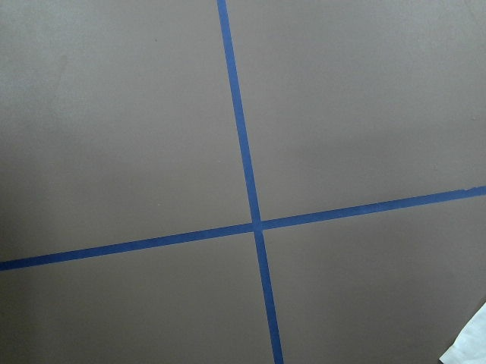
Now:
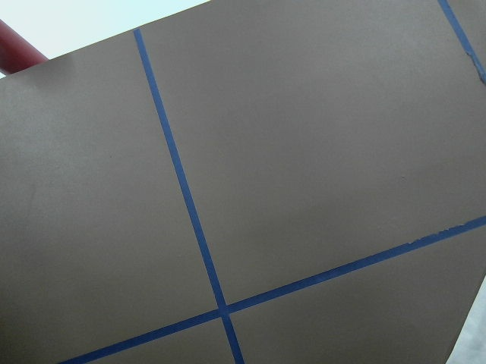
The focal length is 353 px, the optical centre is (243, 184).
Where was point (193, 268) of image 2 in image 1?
[231, 177]
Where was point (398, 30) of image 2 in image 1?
out of view
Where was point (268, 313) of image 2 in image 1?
[303, 236]
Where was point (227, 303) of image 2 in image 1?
[262, 219]
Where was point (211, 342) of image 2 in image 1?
[239, 255]
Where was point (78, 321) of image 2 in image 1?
[99, 211]
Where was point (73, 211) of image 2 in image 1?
[106, 93]
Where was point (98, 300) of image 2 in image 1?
[123, 193]
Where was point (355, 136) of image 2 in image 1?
[432, 66]
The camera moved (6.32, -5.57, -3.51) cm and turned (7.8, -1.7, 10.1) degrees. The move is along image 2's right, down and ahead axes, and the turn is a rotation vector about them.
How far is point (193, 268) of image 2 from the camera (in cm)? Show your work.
Same point in image 1: (231, 177)
Lens distortion: small
Corrected for the turn = (231, 177) rotated by (-7.8, 1.7, -10.1) degrees = (245, 226)
Shift in x = 245 - 193 = 52 px
Pixels from centre = 245 - 243 = 2 px
Depth = (focal length * move right - pixels from centre * move ahead) / shift = (353 * 6.32 - 2 * (-3.51)) / 52 = (2230.96 - (-7.02)) / 52 = 2237.98 / 52 = 43.0 cm
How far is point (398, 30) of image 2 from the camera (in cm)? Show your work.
Same point in image 1: out of view, so can't triangulate
Depth by eye ≈ 46.5 cm
